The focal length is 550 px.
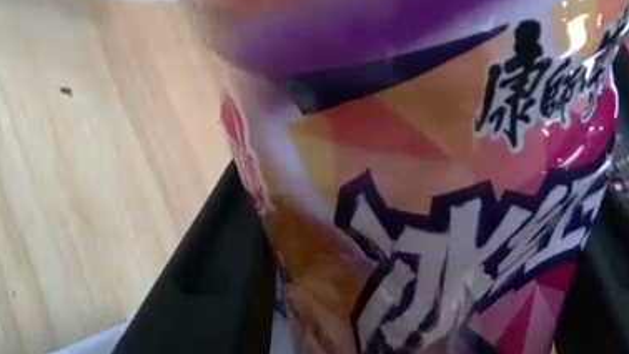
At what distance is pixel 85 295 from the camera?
0.672ft

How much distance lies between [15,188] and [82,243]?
0.031 meters

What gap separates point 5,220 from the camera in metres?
0.191

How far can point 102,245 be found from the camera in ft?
0.733

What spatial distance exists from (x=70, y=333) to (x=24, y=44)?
0.411 ft

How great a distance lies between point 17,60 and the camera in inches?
9.04

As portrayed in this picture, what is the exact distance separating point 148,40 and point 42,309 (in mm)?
197

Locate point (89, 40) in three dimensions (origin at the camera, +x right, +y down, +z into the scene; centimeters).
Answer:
(-11.3, -6.9, 28.1)

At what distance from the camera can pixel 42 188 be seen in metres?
0.211

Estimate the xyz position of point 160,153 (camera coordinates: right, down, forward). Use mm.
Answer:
(-79, -12, 290)

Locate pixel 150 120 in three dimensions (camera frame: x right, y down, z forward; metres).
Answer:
(-0.087, -0.030, 0.298)

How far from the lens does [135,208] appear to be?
252 millimetres

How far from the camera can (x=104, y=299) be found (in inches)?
8.32

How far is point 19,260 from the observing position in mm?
188

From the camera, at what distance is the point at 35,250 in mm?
195
